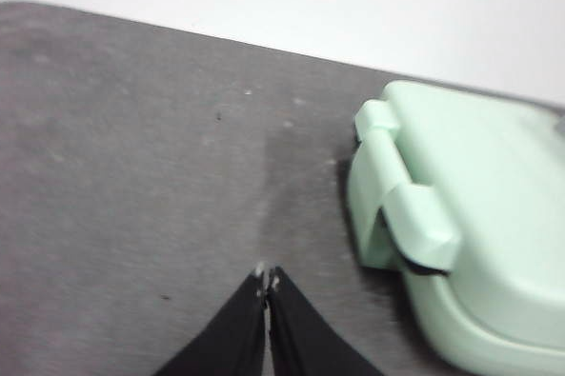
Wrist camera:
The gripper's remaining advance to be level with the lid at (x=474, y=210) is 110 mm.
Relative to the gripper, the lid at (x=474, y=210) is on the right.
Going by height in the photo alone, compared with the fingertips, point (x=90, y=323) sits lower.
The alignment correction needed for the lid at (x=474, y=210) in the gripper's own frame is 112 mm to the right and 28 mm down.
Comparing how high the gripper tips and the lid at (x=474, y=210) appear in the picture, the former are lower.
